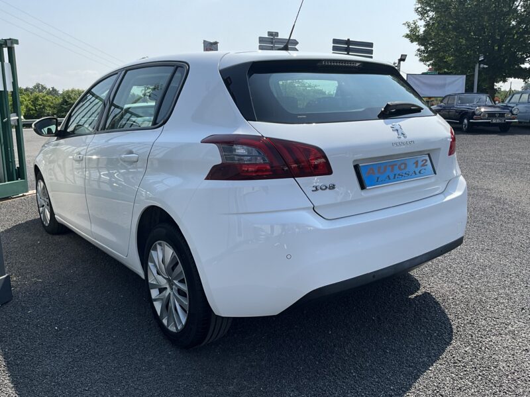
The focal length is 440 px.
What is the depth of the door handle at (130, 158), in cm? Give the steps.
Opposite edges: (120, 158), (138, 158)
Physical span ≈ 9.3 cm
Apparent span = 138 - 120 = 18 px
Depth = focal length * physical span / apparent span = 440 * 9.3 / 18 = 227.3 cm
